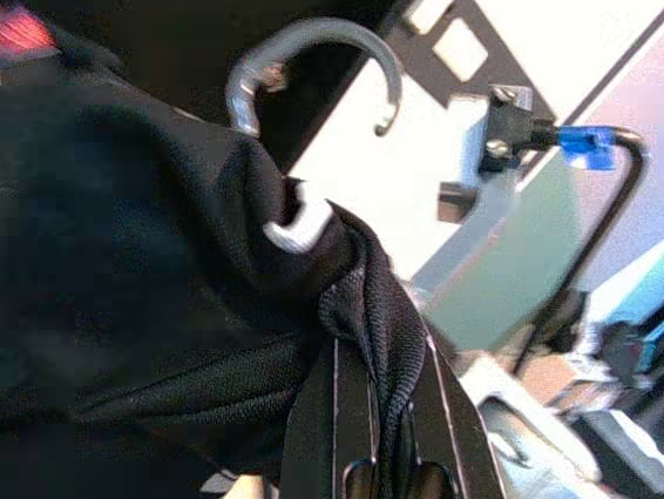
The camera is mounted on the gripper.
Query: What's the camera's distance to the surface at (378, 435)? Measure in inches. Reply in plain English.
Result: Close to 2.8 inches.
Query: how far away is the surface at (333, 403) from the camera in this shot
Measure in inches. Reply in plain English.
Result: Somewhere near 3.0 inches.
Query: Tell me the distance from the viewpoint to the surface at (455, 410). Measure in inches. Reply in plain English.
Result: Its depth is about 2.9 inches.
